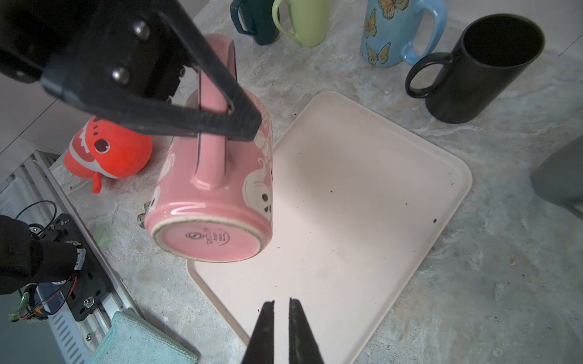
If the black mug near (501, 43) were nudged slightly to the left from the camera's view, would the black mug near (501, 43) and the pink mug near (207, 220) end up further apart or closer together?
closer together

With the camera looking straight north, which compass direction, west or east, leads from the pink mug near (207, 220) toward the black mug near (501, 43)?
east

Does the black mug near (501, 43) fall short of being as far from the camera as the pink mug near (207, 220)?
no

